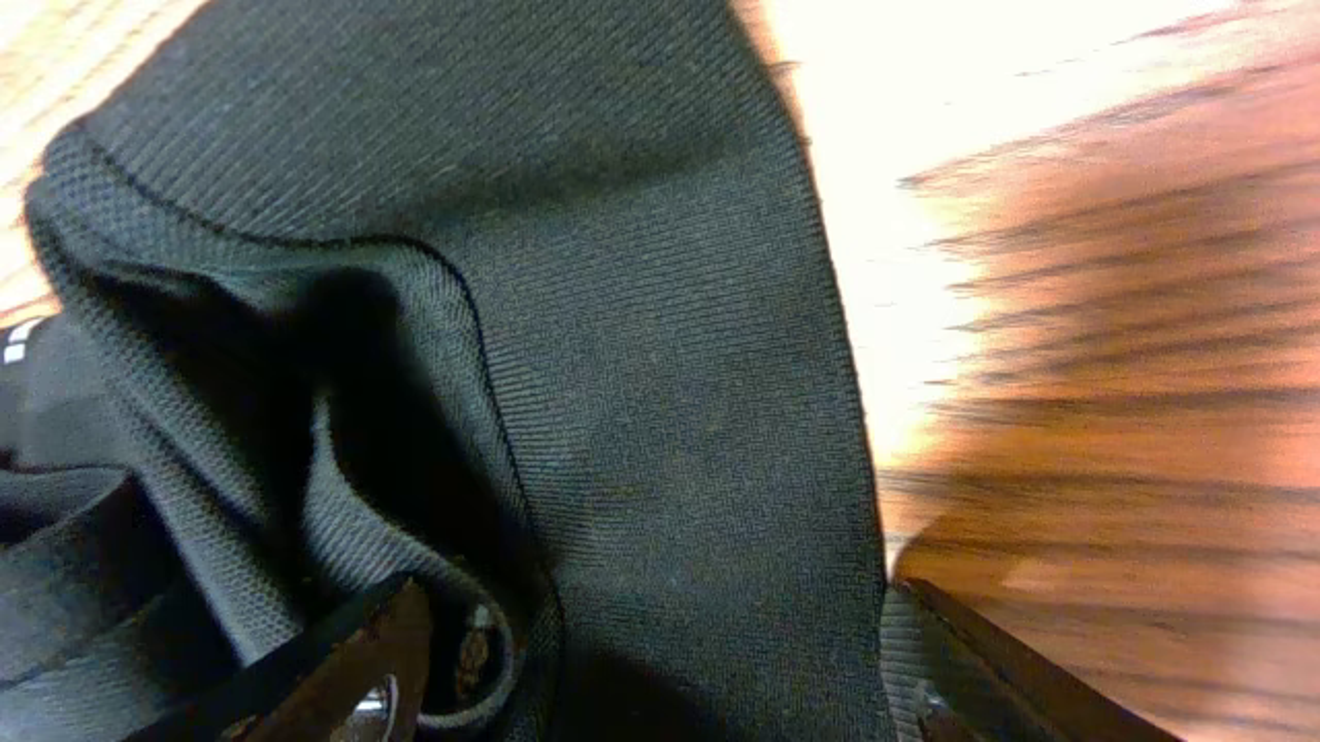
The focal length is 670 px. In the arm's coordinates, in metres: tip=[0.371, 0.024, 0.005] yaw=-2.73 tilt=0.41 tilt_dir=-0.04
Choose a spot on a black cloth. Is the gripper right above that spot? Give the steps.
Black cloth: at (446, 339)
Where the gripper would land: (677, 575)
Offset right in the picture ~ -0.038 m
Offset up in the picture ~ 0.036 m
Picture right, in the arm's axes = (cos(yaw), sin(yaw)) = (cos(-2.73), sin(-2.73)) = (-0.916, -0.400)
Picture up, in the arm's axes = (-sin(yaw), cos(yaw)) = (0.400, -0.916)
Move = offset right * picture right + offset up * picture up = -0.038 * (-0.916, -0.400) + 0.036 * (0.400, -0.916) = (0.049, -0.018) m
New position = tip + move = (0.371, 0.024) + (0.049, -0.018) = (0.420, 0.006) m
Length of the move = sqrt(0.049**2 + (-0.018)**2) = 0.052 m
Lined up (within 0.02 m)? 0.052 >= 0.02, so no
